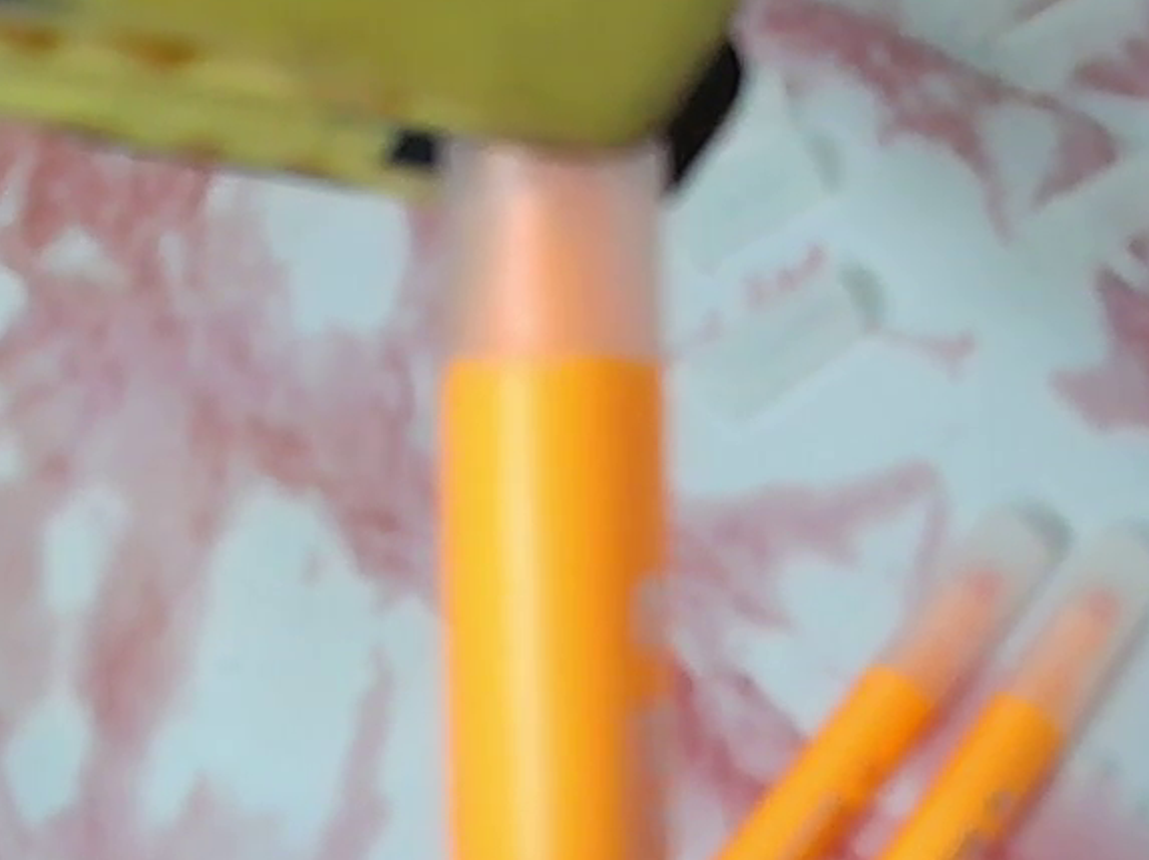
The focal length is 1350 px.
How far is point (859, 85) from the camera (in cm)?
29.6
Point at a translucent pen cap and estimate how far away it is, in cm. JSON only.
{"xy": [1001, 564], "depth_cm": 23.7}
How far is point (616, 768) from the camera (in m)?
0.080
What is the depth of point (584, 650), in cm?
7.9
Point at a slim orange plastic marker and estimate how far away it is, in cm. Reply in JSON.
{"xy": [554, 413], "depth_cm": 7.8}
